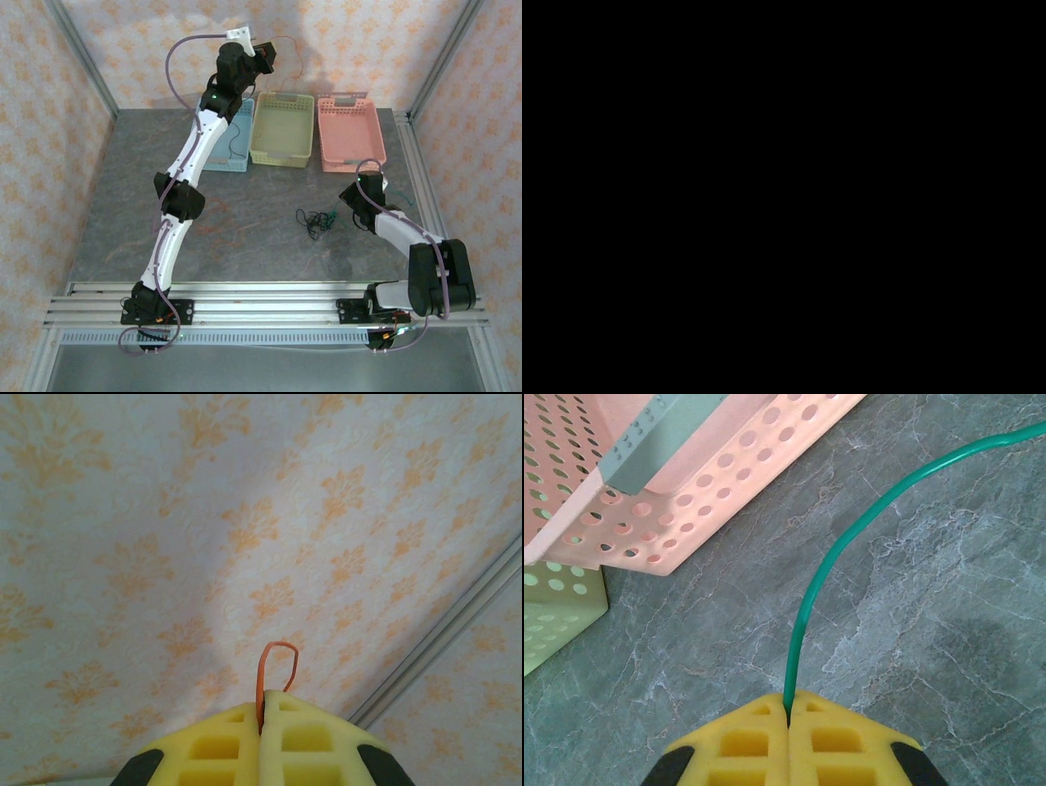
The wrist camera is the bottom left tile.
Say which is nearer to the lens: point (x=44, y=466) or the back wall at (x=123, y=516).
point (x=44, y=466)
Say which is nearer to the lens: point (x=442, y=642) or point (x=213, y=725).
point (x=213, y=725)
Find the distance between point (x=501, y=450) and the camera.
0.357 m
How far away from the viewer does point (x=208, y=566) sit?
0.263 m
What depth does the camera see point (x=455, y=426) at?
0.300 m
Tell me the distance from the viewpoint to point (x=158, y=703).
0.340 m
Let me check the distance from point (x=501, y=450) to the back wall at (x=123, y=516).
0.406 m
